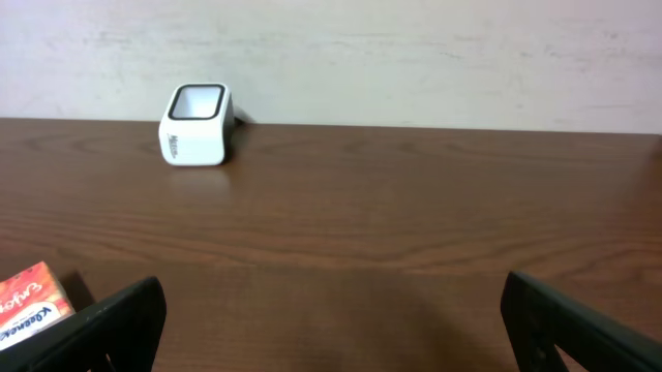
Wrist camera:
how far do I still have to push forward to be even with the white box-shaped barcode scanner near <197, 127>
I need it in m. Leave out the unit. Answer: 0.366
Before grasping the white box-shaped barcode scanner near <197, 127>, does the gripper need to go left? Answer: Yep
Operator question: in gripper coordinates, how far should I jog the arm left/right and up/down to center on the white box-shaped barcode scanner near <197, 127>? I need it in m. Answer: left by 0.178, then down by 0.045
